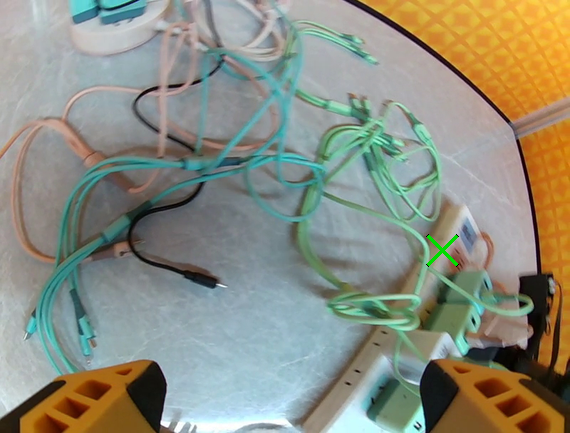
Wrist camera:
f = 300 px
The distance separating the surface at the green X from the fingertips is 241 millimeters.
